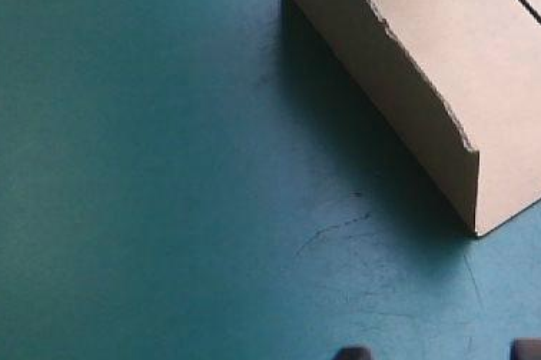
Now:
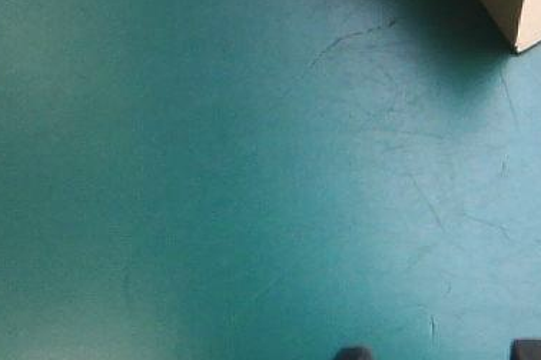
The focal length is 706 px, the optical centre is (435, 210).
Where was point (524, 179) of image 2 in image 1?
[490, 352]
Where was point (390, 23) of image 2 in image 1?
[364, 216]
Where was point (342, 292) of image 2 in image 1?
out of view
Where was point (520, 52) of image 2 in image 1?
[480, 236]
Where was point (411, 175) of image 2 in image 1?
[386, 352]
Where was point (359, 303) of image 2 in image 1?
out of view
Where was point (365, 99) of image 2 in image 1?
[343, 284]
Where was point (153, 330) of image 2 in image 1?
out of view
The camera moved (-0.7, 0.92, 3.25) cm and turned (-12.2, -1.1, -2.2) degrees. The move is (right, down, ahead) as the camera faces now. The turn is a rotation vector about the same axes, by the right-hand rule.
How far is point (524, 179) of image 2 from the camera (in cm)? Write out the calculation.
Match in image 1: (490, 352)
Lens distortion: small
Corrected for the turn = (490, 352) rotated by (12.2, 1.1, 2.2) degrees = (500, 202)
Shift in x = 500 - 524 = -24 px
Pixels from centre = 500 - 435 = 65 px
Depth = (focal length * move right - pixels from centre * move ahead) / shift = (706 * (-0.7) - 65 * 3.25) / (-24) = (-494.2 - 211.25) / (-24) = -705.45 / (-24) = 29.4 cm
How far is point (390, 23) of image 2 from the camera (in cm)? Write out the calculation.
Match in image 1: (364, 216)
Lens distortion: small
Corrected for the turn = (364, 216) rotated by (12.2, 1.1, 2.2) degrees = (379, 61)
Shift in y = 61 - 23 = 38 px
Pixels from centre = 61 - 210 = -149 px
Depth = (focal length * move down - pixels from centre * move ahead) / shift = (706 * 0.92 - (-149) * 3.25) / 38 = (649.52 - (-484.25)) / 38 = 1133.77 / 38 = 29.8 cm
